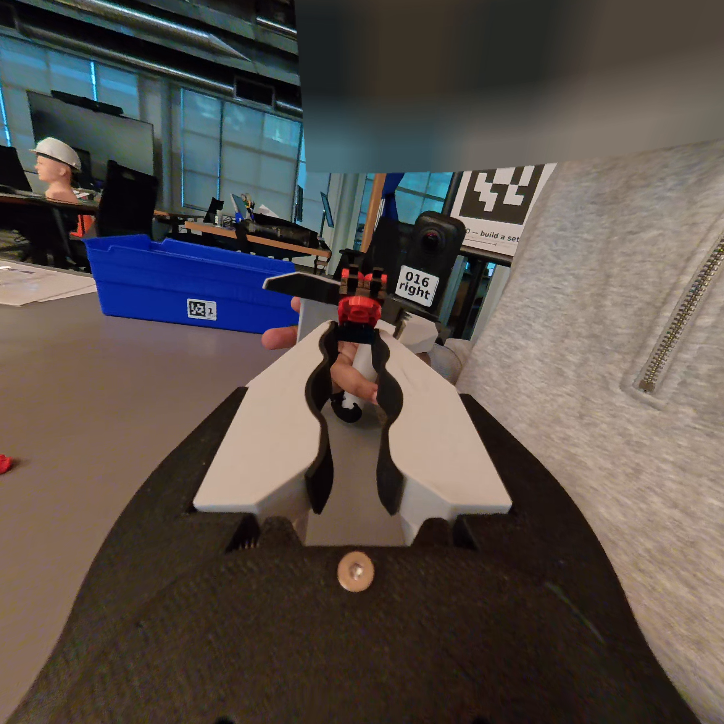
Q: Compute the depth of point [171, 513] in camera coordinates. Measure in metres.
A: 0.062 metres.
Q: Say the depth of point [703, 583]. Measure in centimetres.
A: 12.2 centimetres.
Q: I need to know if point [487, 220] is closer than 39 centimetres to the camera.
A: No.
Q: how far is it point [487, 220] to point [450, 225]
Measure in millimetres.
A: 550 millimetres.
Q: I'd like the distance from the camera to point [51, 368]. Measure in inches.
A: 11.7 inches.
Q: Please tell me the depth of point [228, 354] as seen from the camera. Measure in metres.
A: 0.410 metres.
